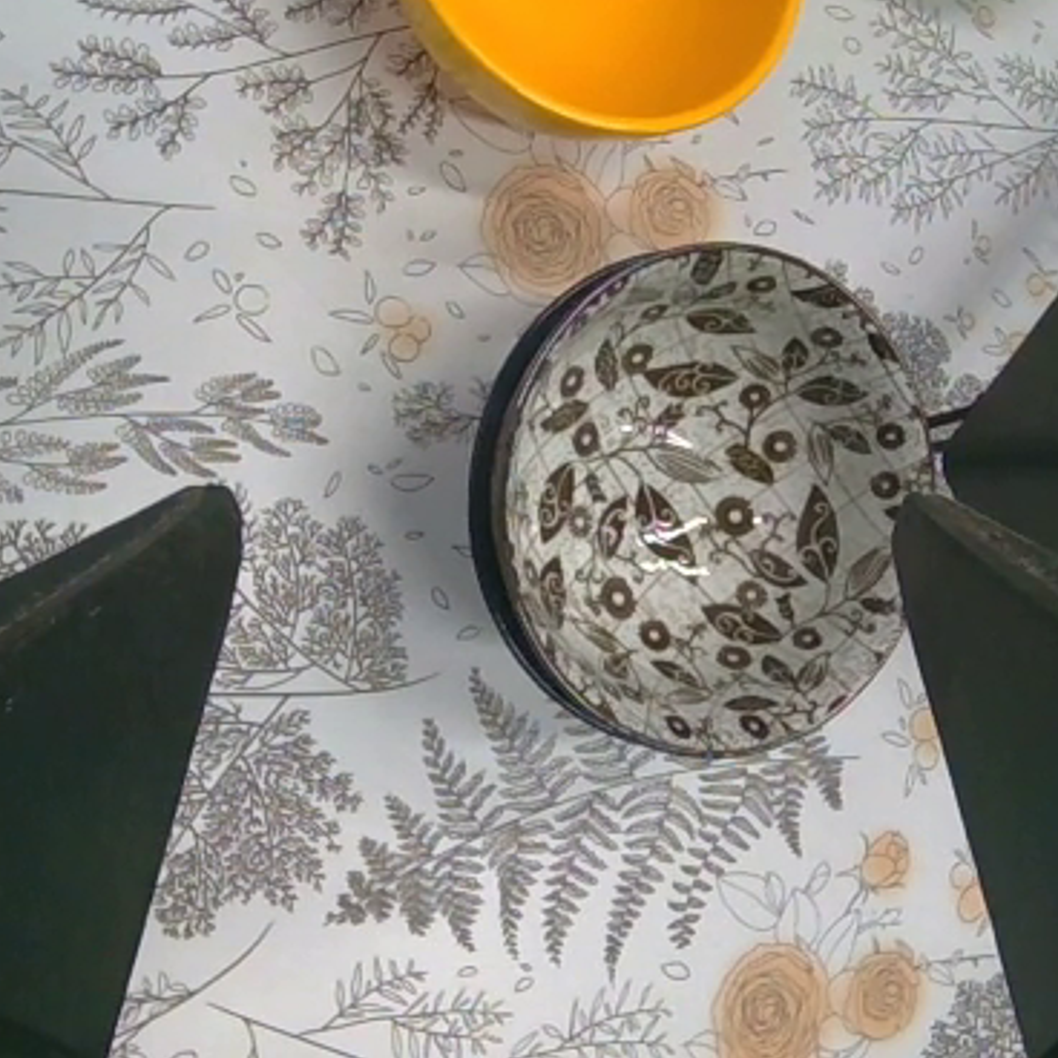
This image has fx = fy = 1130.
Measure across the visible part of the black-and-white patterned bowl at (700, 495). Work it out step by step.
Real size: about 11.4 cm
Opposite edges: (644, 745), (749, 247)
Apparent size = sqrt((749 - 644)^2 + (745 - 247)^2) = 509 px
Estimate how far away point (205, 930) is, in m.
0.269
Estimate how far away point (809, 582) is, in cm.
29.6
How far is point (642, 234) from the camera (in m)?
0.333
